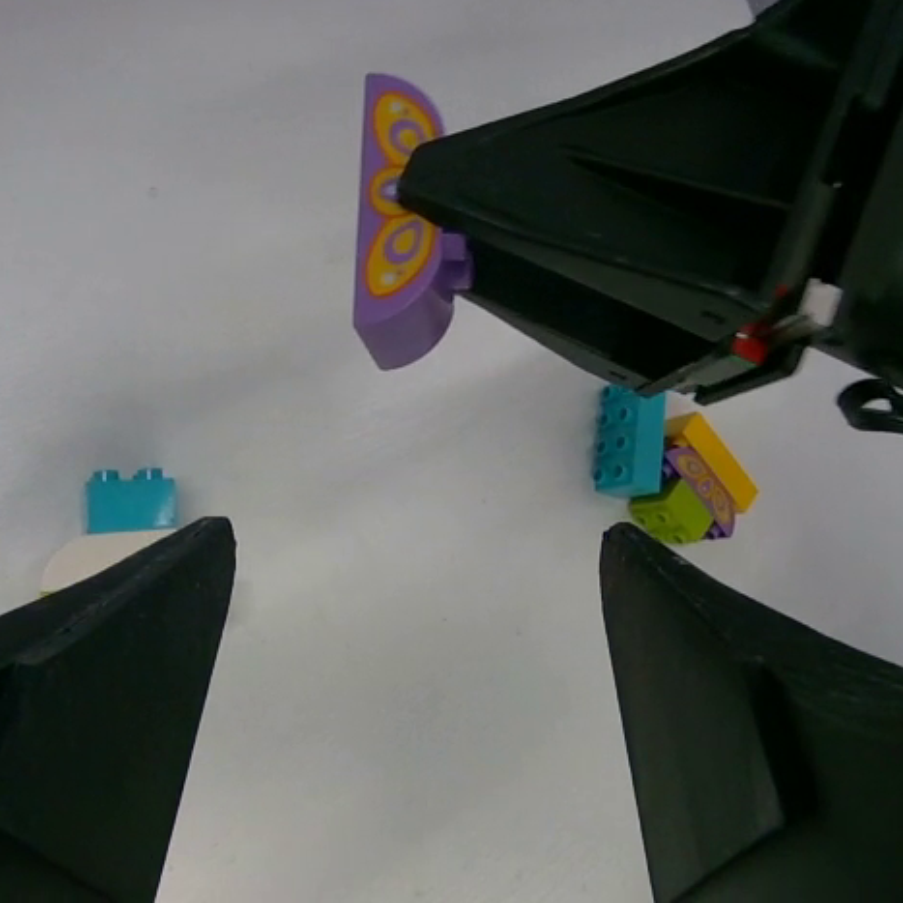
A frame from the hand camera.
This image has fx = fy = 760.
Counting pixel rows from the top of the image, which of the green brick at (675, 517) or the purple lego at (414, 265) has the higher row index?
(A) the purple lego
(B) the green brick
(B)
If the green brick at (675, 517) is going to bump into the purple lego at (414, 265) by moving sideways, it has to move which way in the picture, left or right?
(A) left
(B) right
(A)
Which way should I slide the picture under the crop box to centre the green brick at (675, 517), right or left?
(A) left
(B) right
(A)
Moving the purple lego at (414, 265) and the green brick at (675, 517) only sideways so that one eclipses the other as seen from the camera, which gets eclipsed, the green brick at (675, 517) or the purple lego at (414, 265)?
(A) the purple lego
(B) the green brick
(B)
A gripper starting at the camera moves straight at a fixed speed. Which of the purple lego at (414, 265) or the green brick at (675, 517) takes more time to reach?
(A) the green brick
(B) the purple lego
(A)
